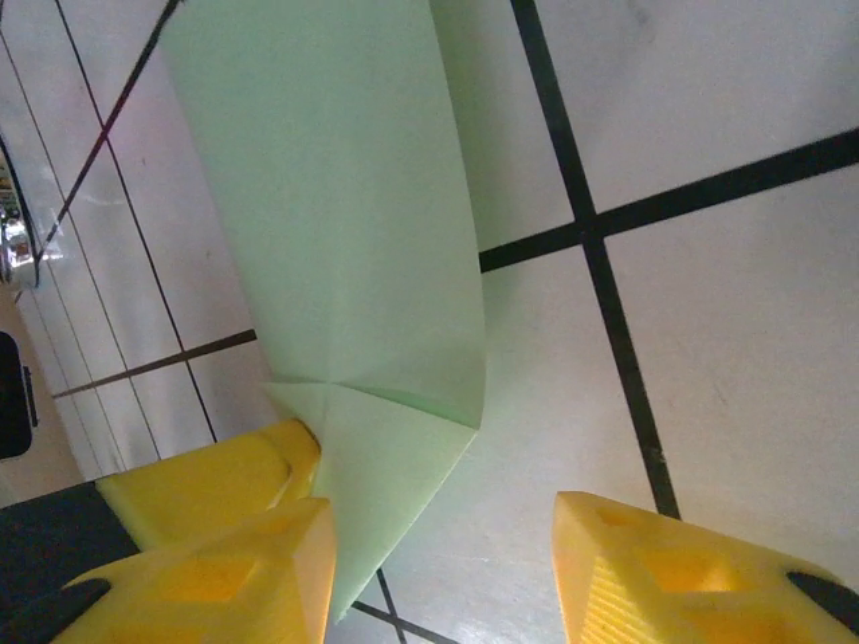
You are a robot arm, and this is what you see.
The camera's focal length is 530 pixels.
Prompt: Determine the vertical component, in the gripper camera image, of the green paper at <317, 101>'s offset from the gripper's pointing line.
A. down by 6.5 centimeters
B. up by 6.5 centimeters
Response: B.

Prompt: How far should the end effector advance along its axis to be level with the green paper at <317, 101>?
A. 6.5 centimeters
B. 3.7 centimeters
Response: A.

